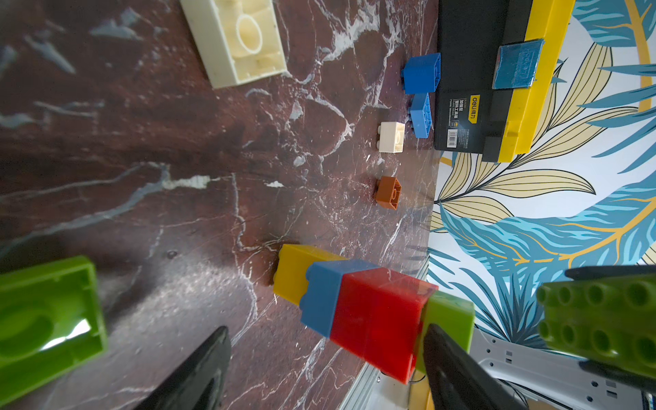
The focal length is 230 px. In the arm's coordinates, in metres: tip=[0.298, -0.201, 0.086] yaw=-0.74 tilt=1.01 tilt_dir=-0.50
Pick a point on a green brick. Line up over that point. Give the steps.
Green brick: at (598, 323)
Spot straight below the gripper: (225, 280)
Gap right in the picture ≈ 0.070 m
Gap up in the picture ≈ -0.001 m
Picture right, in the arm's axes = (cos(yaw), sin(yaw)) = (cos(-0.74), sin(-0.74)) = (0.738, -0.674)
Picture up, in the arm's axes = (-sin(yaw), cos(yaw)) = (0.674, 0.738)
Move = gap right × picture right + gap up × picture up = 0.070 × (0.738, -0.674) + (-0.001) × (0.674, 0.738) = (0.051, -0.048) m
Goal = tip + move = (0.298, -0.201) + (0.051, -0.048) = (0.349, -0.249) m
Length of the move = √(0.051² + (-0.048)²) = 0.070 m
Lined up before the move (within 0.02 m)? 0.070 ≥ 0.02, so no
